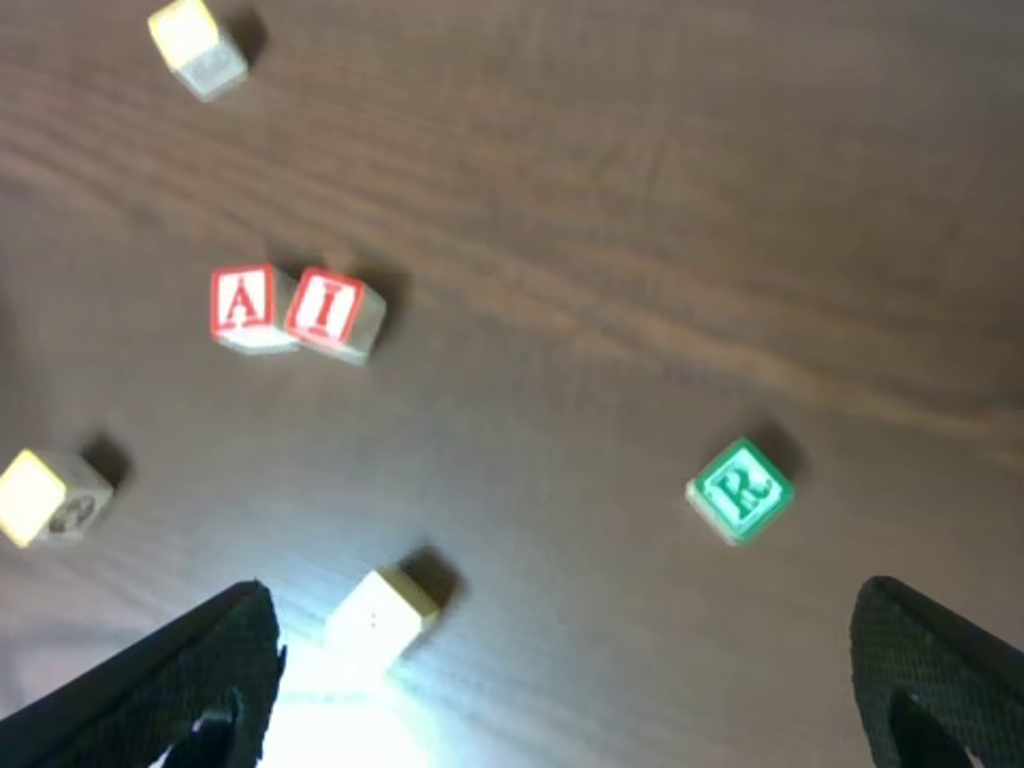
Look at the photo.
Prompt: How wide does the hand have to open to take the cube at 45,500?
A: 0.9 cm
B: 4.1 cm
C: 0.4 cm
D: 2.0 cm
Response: B

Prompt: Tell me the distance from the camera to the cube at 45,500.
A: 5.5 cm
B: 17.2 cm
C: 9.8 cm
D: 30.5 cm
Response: D

